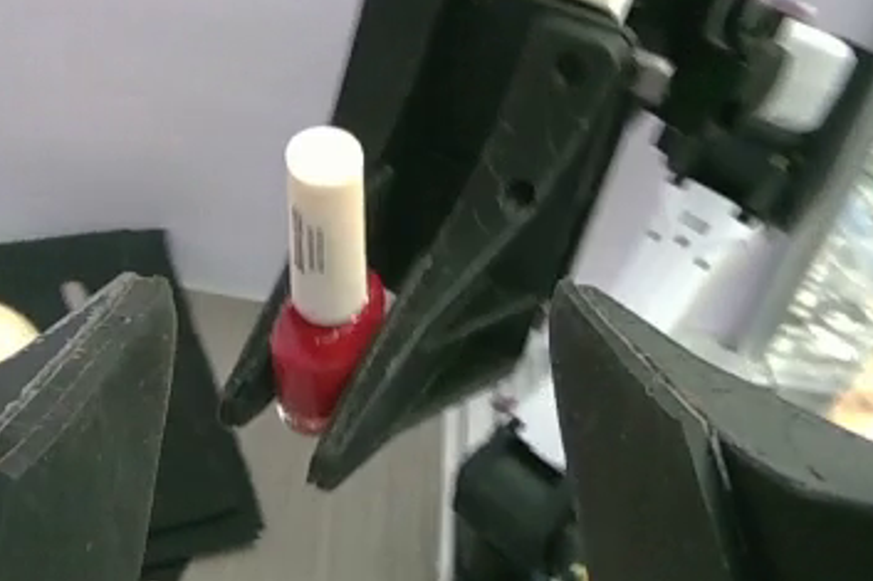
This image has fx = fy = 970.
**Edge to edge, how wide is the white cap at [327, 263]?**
Around 1.4 centimeters across.

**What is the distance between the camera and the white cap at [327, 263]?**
Looks like 19.4 centimeters.

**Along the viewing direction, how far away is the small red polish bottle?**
Roughly 20.4 centimeters.

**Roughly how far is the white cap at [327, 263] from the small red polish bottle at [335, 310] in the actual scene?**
Around 1.5 centimeters.

